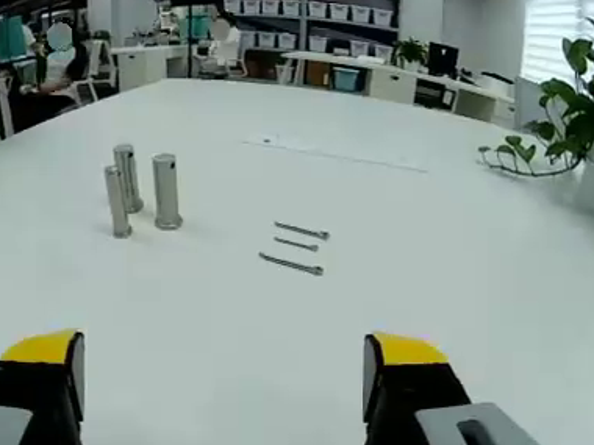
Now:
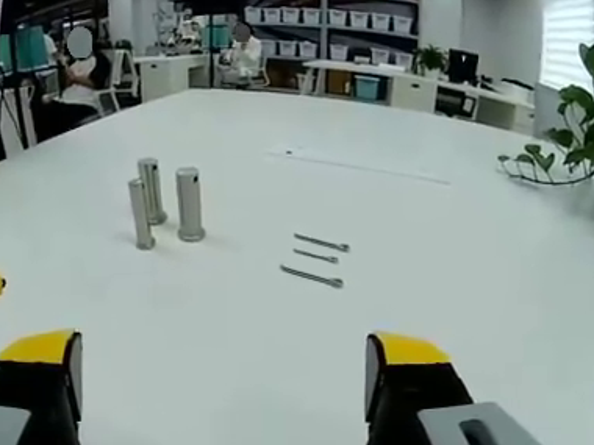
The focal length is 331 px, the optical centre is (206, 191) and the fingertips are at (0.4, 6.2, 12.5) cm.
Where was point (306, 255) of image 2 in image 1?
[286, 243]
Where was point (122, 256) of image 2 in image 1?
[99, 245]
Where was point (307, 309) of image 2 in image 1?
[288, 298]
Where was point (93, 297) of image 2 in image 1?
[72, 287]
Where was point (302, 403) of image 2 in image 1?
[287, 392]
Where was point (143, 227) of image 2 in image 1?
[119, 215]
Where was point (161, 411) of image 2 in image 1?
[146, 401]
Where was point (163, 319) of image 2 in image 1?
[142, 308]
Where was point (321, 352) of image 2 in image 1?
[304, 340]
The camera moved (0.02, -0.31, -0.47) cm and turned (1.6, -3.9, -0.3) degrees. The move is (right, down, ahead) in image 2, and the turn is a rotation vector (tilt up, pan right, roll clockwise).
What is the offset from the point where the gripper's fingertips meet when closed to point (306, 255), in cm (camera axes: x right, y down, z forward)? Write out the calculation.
In image 1: (286, 243)
Lens distortion: small
Corrected for the turn = (286, 243) rotated by (-1.6, 3.9, 0.3) degrees = (310, 254)
Disparity in x = 310 - 306 = 4 px, too small to triangulate
Estimated depth: about 27.1 cm
Right of the camera: about 8.5 cm
Down from the camera: about 5.5 cm
From the fingertips = (right, down, depth) - fingertips = (8.5, 5.5, 27.1) - (0.4, 6.2, 12.5) = (8.1, -0.7, 14.6) cm
Would closing now pinch that exact spot? no
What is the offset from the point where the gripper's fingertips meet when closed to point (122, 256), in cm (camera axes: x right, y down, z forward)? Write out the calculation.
In image 1: (99, 245)
Lens distortion: small
Corrected for the turn = (99, 245) rotated by (-1.6, 3.9, 0.3) degrees = (123, 253)
Disparity in y = 253 - 256 = -3 px, too small to triangulate
Estimated depth: about 27.7 cm
Right of the camera: about -7.3 cm
Down from the camera: about 5.7 cm
From the fingertips = (right, down, depth) - fingertips = (-7.3, 5.7, 27.7) - (0.4, 6.2, 12.5) = (-7.7, -0.5, 15.2) cm
Would closing now pinch that exact spot? no
